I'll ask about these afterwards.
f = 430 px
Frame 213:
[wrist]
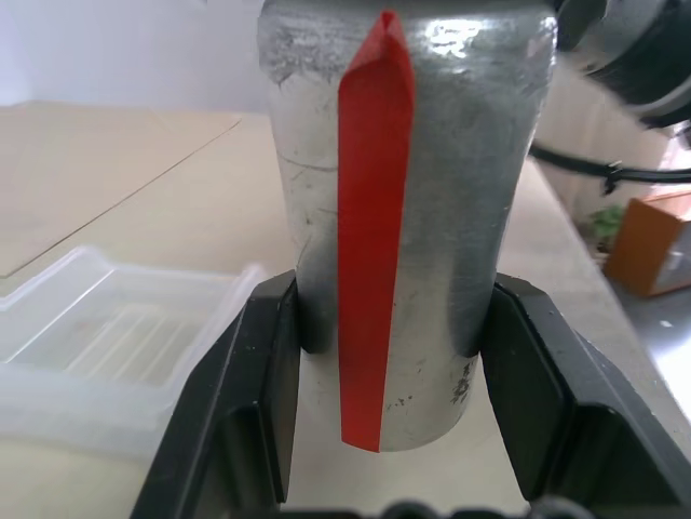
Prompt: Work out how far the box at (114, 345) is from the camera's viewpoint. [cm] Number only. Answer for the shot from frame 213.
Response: 22.1

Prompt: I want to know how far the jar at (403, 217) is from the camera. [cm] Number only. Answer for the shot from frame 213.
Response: 6.6

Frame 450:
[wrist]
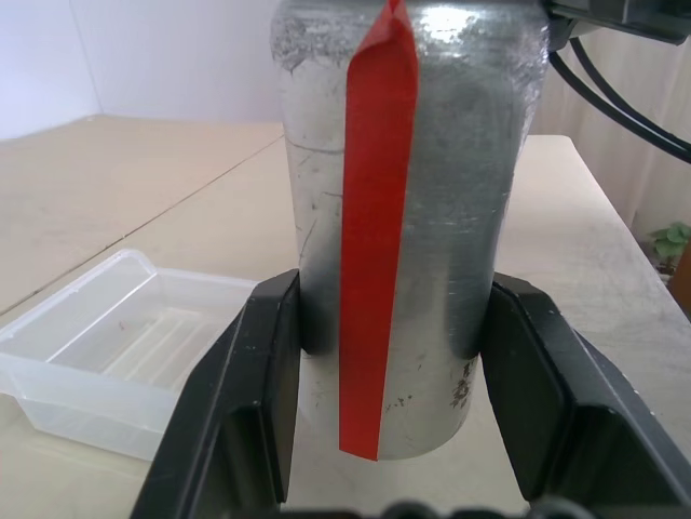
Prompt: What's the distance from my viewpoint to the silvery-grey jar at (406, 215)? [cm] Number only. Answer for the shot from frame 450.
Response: 6.9

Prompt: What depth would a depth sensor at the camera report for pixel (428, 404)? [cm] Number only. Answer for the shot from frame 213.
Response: 9.0

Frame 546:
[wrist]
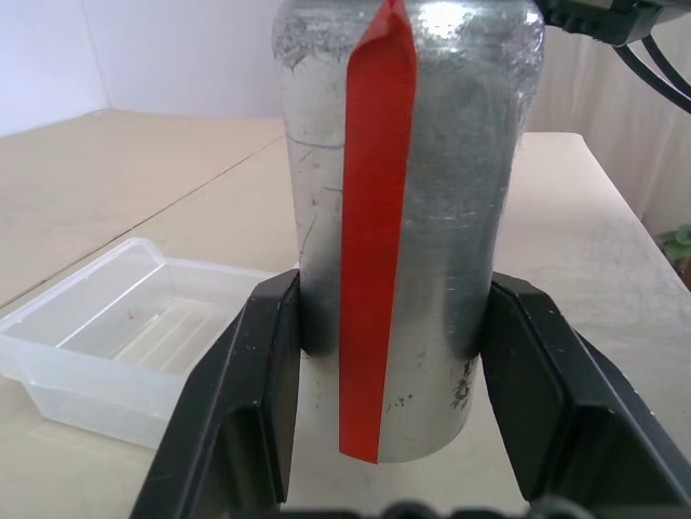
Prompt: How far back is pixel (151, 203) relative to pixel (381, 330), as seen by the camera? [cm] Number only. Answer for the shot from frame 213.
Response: 31.2

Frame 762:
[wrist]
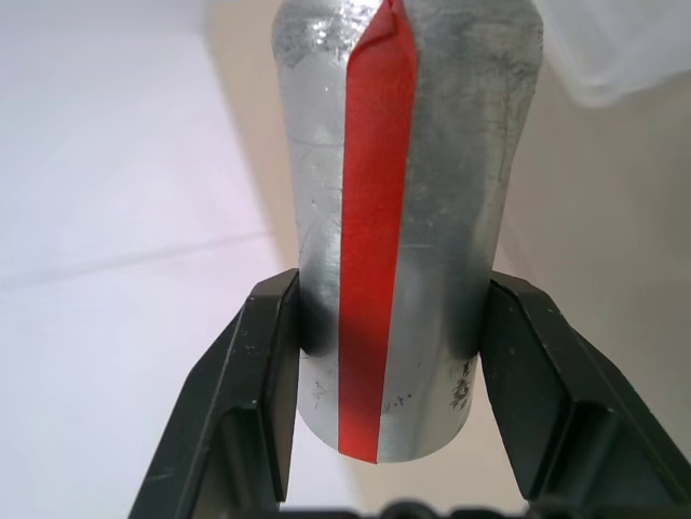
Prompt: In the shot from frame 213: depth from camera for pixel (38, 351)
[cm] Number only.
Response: 21.1

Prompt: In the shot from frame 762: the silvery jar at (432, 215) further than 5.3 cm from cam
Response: Yes

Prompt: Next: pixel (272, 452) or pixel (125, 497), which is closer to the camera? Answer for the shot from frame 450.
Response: pixel (272, 452)

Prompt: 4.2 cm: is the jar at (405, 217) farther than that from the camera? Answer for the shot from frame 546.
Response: Yes

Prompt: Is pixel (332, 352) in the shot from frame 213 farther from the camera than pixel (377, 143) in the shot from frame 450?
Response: Yes

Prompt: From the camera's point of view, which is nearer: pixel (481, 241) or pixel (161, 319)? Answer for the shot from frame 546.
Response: pixel (481, 241)

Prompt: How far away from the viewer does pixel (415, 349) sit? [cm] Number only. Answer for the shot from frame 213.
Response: 8.0

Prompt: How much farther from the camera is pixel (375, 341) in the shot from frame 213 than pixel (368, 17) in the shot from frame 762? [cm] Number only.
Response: 2.0

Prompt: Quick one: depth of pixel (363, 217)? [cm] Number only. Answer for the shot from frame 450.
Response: 7.0

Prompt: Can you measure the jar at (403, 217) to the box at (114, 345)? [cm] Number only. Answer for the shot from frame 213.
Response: 21.1

